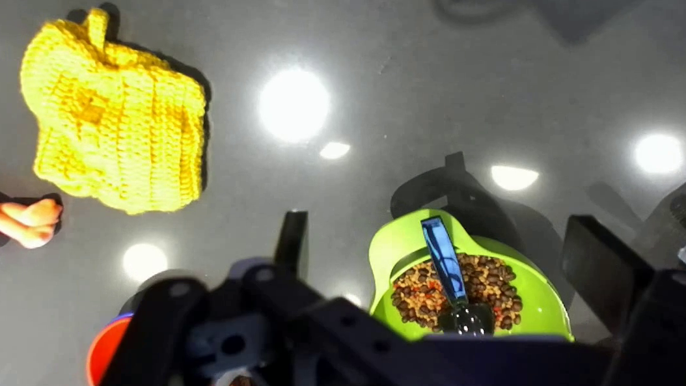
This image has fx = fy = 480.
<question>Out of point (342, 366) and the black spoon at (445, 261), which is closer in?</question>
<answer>Point (342, 366) is closer.</answer>
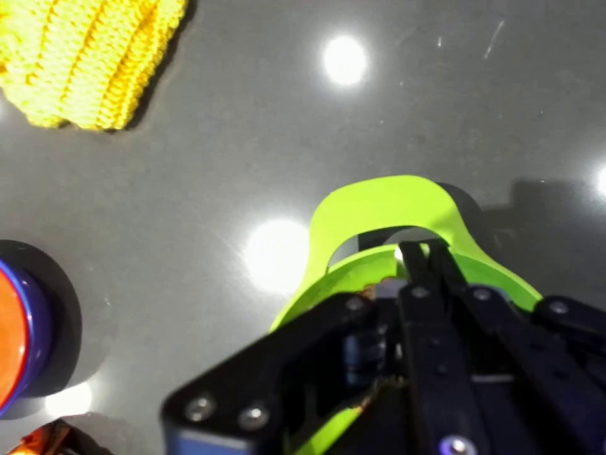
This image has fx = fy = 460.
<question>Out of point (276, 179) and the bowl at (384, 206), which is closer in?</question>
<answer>The bowl at (384, 206) is closer.</answer>
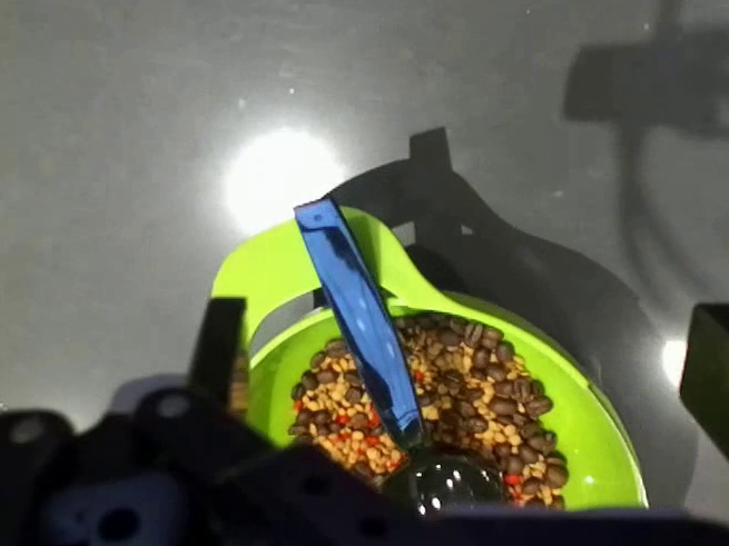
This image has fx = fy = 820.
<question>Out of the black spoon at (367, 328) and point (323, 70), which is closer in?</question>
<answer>The black spoon at (367, 328) is closer.</answer>
